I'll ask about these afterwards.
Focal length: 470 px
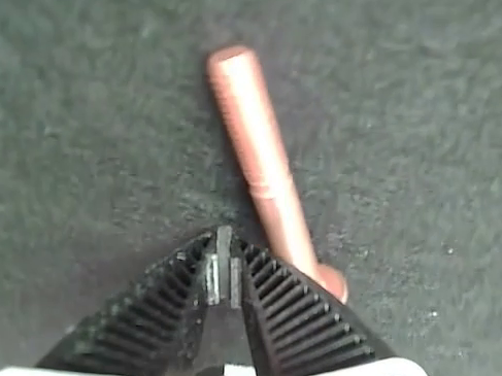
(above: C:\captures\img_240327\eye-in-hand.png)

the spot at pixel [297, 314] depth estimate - 9.9 centimeters.
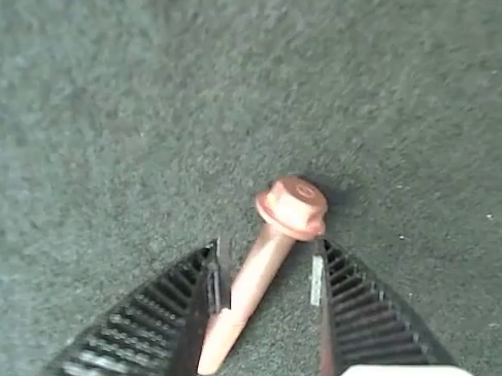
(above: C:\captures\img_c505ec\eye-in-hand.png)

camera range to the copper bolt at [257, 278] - 14.3 centimeters.
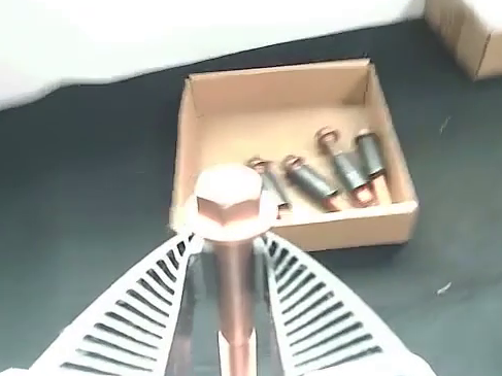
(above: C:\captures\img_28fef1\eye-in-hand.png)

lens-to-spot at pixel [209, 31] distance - 53.1 centimeters.
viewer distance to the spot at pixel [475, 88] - 50.5 centimeters.
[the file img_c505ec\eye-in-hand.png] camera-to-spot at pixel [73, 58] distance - 12.0 centimeters.
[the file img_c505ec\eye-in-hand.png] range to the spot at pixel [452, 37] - 11.6 centimeters.
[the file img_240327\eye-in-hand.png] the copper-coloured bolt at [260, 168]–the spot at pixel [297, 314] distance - 3.6 centimeters.
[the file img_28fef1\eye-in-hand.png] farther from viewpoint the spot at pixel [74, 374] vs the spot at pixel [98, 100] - The spot at pixel [98, 100].
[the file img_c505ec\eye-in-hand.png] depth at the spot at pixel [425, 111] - 12.5 centimeters.
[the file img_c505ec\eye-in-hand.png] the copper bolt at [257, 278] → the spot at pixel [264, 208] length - 2.7 centimeters.
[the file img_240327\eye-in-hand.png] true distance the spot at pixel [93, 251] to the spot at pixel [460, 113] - 11.1 centimeters.
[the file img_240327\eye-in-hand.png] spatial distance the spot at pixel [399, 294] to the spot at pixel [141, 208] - 8.8 centimeters.
